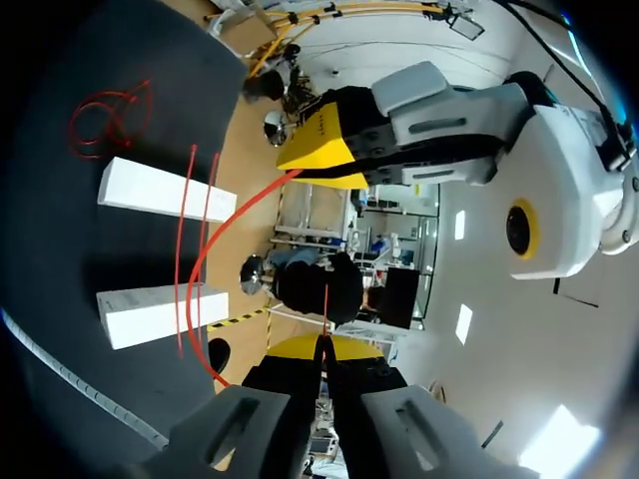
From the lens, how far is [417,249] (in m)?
5.394

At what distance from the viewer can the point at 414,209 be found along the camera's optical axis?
527.5 cm

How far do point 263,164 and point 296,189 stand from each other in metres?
0.690

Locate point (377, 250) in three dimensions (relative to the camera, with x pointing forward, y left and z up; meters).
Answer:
(3.468, -0.889, -0.115)

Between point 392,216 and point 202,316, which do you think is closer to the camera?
point 202,316

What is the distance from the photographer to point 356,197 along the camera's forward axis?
1.860 meters

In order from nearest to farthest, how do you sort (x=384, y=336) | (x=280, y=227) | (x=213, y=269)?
(x=213, y=269)
(x=280, y=227)
(x=384, y=336)

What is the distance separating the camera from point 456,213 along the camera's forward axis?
13.682 feet

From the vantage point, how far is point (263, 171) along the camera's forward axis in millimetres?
1793

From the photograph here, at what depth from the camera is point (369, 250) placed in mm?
3462

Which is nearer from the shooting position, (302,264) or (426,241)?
(302,264)

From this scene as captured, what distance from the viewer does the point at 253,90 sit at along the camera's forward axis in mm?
1391

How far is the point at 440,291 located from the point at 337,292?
4.329 metres

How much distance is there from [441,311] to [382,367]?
522.5 centimetres

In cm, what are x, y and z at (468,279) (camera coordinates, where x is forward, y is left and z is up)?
(303.5, -252.3, -62.8)

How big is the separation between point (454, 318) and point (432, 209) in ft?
9.837

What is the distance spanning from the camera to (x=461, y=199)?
12.546 feet

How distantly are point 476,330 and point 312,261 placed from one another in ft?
8.529

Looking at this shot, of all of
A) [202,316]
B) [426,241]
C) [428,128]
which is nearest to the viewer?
[428,128]

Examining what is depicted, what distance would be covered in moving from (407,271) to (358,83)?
8.102 feet

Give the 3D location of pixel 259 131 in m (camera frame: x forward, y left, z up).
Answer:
(1.618, 0.588, 1.007)

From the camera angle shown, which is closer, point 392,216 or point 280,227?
point 280,227

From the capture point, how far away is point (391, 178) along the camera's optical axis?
0.116m
